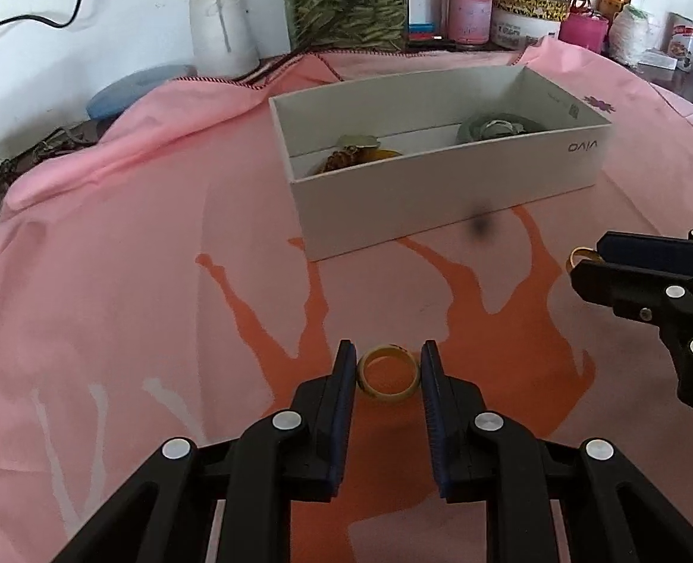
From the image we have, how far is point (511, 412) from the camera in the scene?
11.8cm

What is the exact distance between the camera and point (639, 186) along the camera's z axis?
184 mm

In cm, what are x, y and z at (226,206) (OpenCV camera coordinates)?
(-7.2, -4.3, 20.5)

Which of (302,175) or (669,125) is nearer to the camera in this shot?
(302,175)

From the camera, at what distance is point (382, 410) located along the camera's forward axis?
0.412 feet

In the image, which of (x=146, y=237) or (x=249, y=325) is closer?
(x=249, y=325)

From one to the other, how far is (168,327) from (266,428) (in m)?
0.103

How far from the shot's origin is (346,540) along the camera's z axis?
0.097 meters

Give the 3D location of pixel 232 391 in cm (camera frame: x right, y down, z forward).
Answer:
(-4.6, 4.4, 13.6)

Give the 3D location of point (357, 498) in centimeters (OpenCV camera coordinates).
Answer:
(0.2, 7.2, 10.7)

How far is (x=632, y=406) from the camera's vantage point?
0.108 metres

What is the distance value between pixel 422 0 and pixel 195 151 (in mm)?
362

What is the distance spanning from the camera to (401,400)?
0.125 metres

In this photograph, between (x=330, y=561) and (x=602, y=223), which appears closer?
(x=330, y=561)

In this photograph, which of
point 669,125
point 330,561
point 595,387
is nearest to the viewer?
point 330,561

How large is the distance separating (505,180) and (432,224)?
0.044 metres

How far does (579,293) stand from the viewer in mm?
127

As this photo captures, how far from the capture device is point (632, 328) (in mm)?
128

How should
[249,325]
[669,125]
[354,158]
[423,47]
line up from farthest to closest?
[423,47]
[669,125]
[354,158]
[249,325]

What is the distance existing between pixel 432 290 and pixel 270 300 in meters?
0.071

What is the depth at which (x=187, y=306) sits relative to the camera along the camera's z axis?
163 mm

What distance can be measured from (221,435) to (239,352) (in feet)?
0.120

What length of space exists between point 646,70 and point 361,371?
2.071ft
